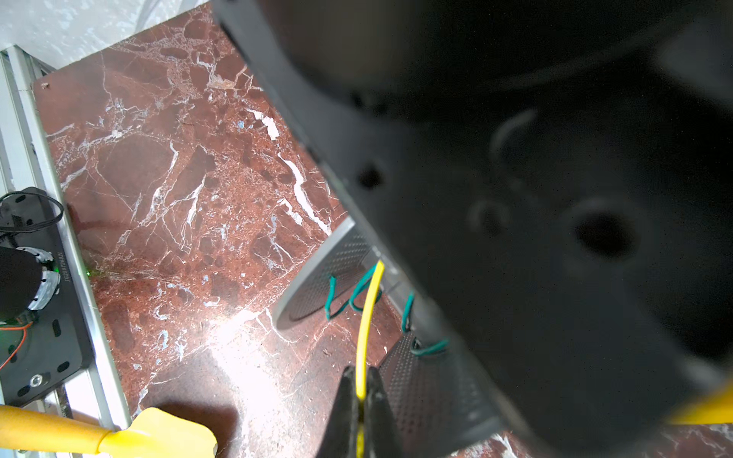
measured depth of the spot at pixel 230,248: 0.273 m
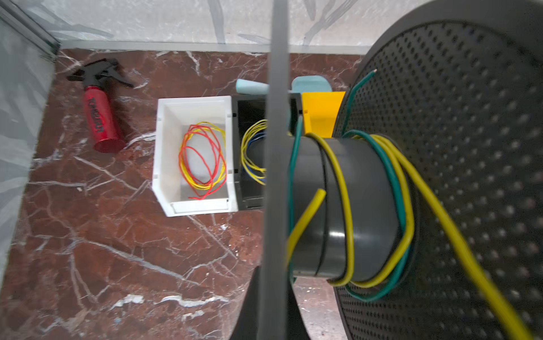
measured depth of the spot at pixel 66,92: 0.398 m
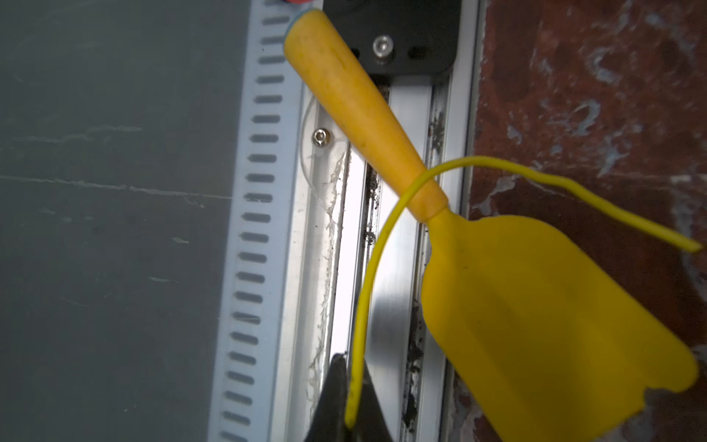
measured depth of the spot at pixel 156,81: 0.163 m
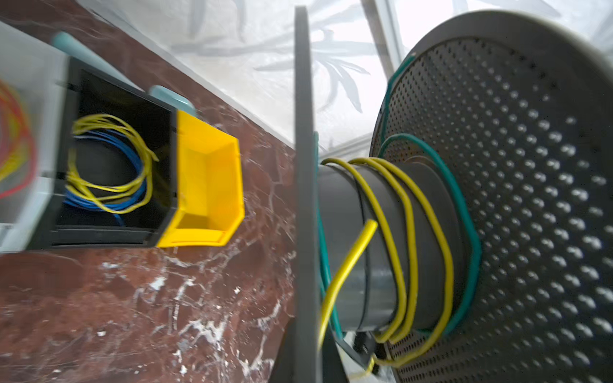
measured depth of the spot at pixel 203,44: 0.485 m
